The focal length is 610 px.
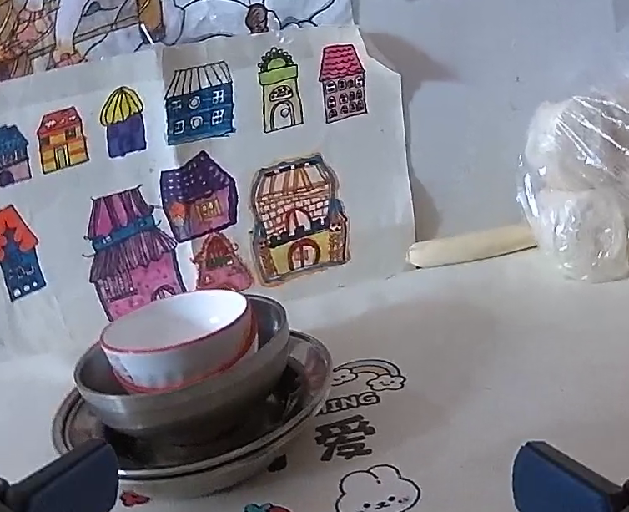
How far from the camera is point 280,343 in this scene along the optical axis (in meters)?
0.33

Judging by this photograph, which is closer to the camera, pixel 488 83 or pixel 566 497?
pixel 566 497

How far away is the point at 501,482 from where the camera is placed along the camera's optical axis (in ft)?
0.90

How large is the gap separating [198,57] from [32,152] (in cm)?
15.6

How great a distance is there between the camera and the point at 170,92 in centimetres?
47.1

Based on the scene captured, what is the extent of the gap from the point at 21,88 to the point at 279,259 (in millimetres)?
263

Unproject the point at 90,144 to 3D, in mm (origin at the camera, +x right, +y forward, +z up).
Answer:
(-181, 475, 92)

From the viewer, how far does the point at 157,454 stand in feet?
0.98

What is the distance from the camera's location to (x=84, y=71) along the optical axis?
0.46 meters

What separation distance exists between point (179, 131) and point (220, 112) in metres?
0.04

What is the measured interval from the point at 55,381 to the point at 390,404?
26.9cm

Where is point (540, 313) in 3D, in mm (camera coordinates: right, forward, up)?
(165, 429, -41)

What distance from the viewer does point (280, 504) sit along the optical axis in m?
0.29

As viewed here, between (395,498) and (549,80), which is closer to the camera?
(395,498)

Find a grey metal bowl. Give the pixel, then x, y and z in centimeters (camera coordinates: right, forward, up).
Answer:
[183,405], at (-6.5, 29.8, -7.4)

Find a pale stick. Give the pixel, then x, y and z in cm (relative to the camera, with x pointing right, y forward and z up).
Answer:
(475, 244), at (14.0, 52.5, 1.1)

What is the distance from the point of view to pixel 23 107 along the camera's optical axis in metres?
0.46

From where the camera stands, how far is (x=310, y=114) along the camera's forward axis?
0.50 meters

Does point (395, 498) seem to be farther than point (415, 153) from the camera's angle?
No
